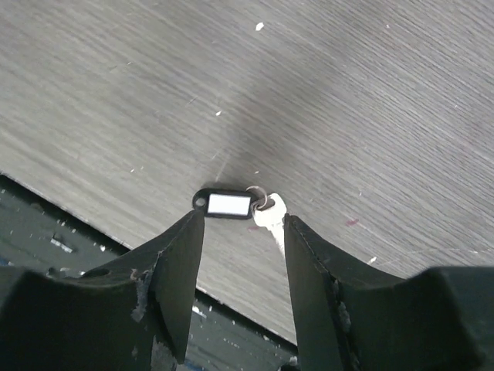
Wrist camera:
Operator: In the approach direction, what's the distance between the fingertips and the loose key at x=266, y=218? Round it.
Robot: Approximately 0.04 meters
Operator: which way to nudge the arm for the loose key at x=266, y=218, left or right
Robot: Right
